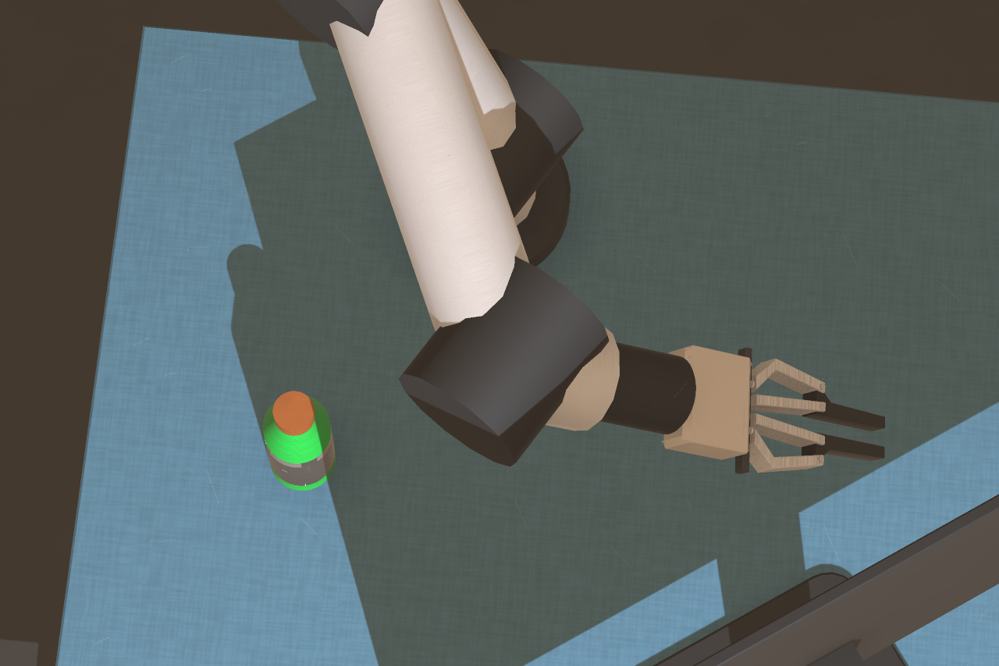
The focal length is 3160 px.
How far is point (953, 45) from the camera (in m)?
3.302
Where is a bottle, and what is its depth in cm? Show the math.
Position in the image: (299, 441)
Endpoints: (266, 446), (331, 434)
Apparent size = sqrt((331 - 266)^2 + (446 - 434)^2) = 66 px
Actual size ≈ 4.9 cm
Distance from the camera = focal length * actual size / apparent size = 3160 * 4.9 / 66 = 234.6 cm
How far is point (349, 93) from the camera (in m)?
2.504
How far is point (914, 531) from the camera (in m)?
2.402
